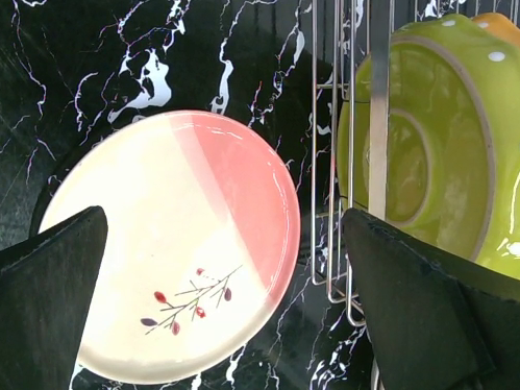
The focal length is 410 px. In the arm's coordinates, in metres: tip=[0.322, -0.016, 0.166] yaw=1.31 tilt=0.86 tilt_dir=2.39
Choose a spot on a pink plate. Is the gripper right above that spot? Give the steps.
Pink plate: pixel (195, 194)
Spot straight below the gripper: (125, 168)
Offset right in the image ≈ 0.053 m
Offset up in the image ≈ -0.023 m
Image right, in the arm's axes = (cos(yaw), sin(yaw)) = (cos(1.31), sin(1.31)) = (0.258, 0.966)
Image up, in the arm's axes = (-sin(yaw), cos(yaw)) = (-0.966, 0.258)
Move = offset right × image right + offset up × image up = 0.053 × (0.258, 0.966) + (-0.023) × (-0.966, 0.258) = (0.036, 0.045) m
Goal = tip + move = (0.322, -0.016) + (0.036, 0.045) = (0.358, 0.029) m
Length of the move = √(0.036² + 0.045²) = 0.058 m
Lined up (within 0.02 m)? 0.058 ≥ 0.02, so no
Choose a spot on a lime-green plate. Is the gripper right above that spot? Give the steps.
Lime-green plate: pixel (475, 146)
Spot straight below the gripper: (125, 168)
Offset right in the image ≈ 0.135 m
Offset up in the image ≈ 0.024 m
Image right, in the arm's axes = (cos(yaw), sin(yaw)) = (cos(1.31), sin(1.31)) = (0.258, 0.966)
Image up, in the arm's axes = (-sin(yaw), cos(yaw)) = (-0.966, 0.258)
Move = offset right × image right + offset up × image up = 0.135 × (0.258, 0.966) + 0.024 × (-0.966, 0.258) = (0.012, 0.137) m
Goal = tip + move = (0.322, -0.016) + (0.012, 0.137) = (0.334, 0.121) m
Length of the move = √(0.012² + 0.137²) = 0.138 m
Lined up (within 0.02 m)? 0.138 ≥ 0.02, so no
